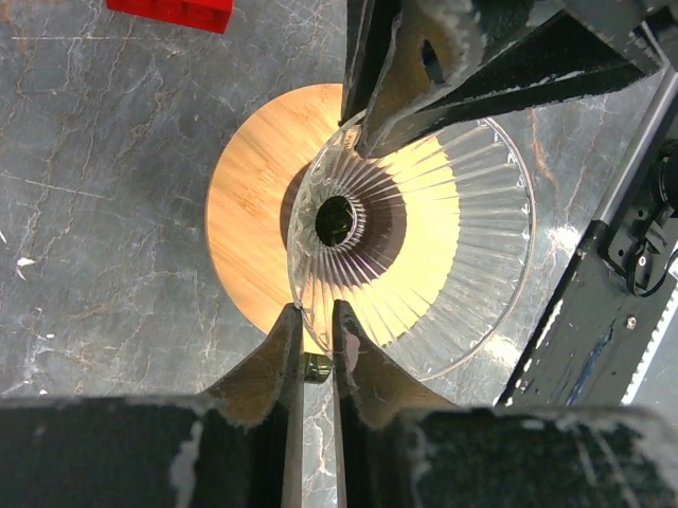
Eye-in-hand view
What is the distance between the camera and the spot at pixel x=96, y=207, in cm? Return JSON. -> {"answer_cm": 25.0}
Of the spot at pixel x=674, y=145 and the spot at pixel x=141, y=114, which lies nearer to the camera? Return JSON. -> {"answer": "spot at pixel x=141, y=114"}
Compute the depth of the spot at pixel x=355, y=98 in camera coordinates. Measure in cm. Return JSON. -> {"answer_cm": 13.2}
Which object lies further away from the lens, the spot at pixel x=648, y=239 or the spot at pixel x=446, y=119? Return JSON. -> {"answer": "spot at pixel x=648, y=239"}
How far from the camera would you say the spot at pixel x=443, y=391 is, in cm? Return JSON. -> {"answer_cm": 34.2}
